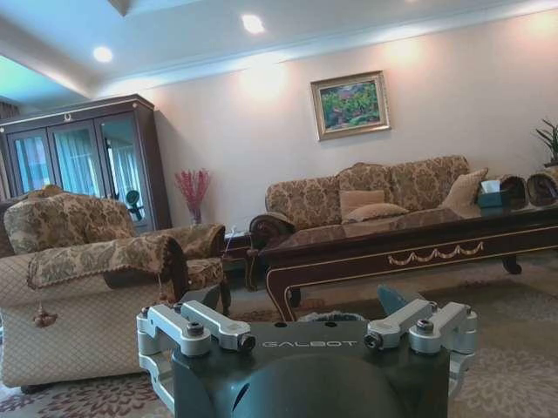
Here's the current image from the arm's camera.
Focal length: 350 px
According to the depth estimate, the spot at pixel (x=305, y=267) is 171 cm from the camera.
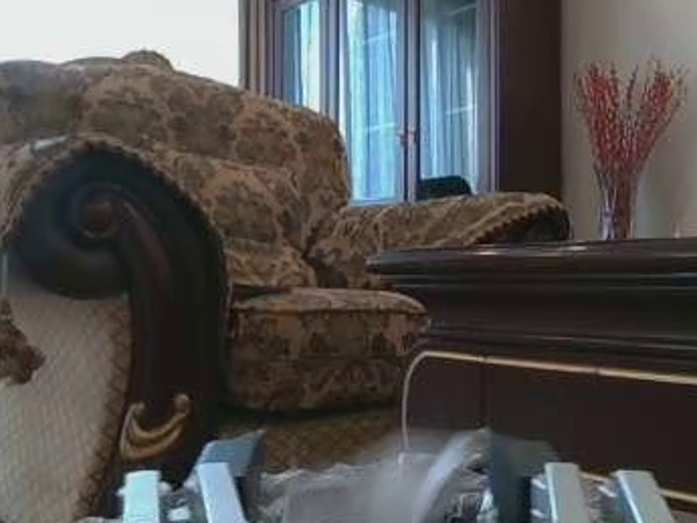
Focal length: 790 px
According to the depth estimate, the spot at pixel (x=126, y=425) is 96 cm from the camera.
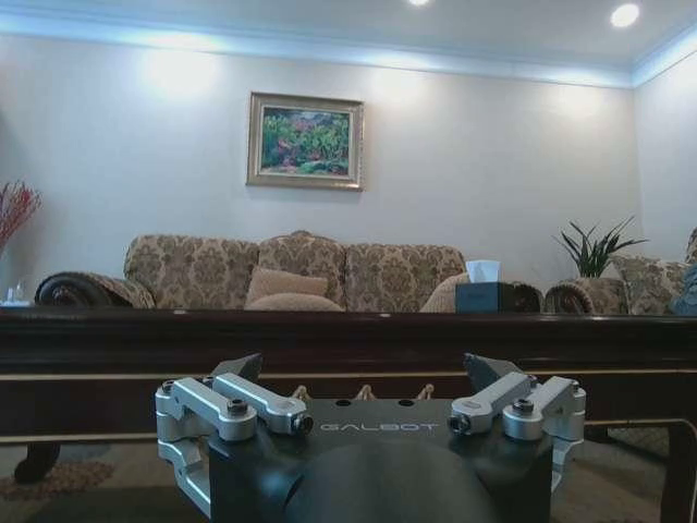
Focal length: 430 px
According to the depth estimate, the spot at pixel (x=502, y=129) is 324 cm from the camera.
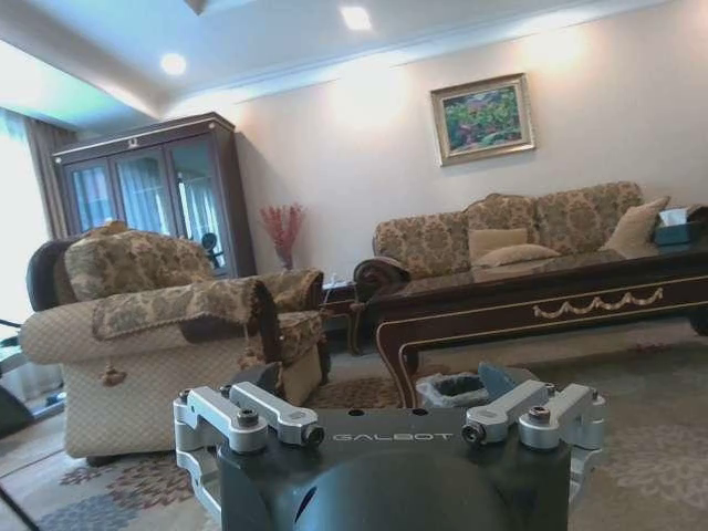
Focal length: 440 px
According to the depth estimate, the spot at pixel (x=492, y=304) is 167 cm from the camera.
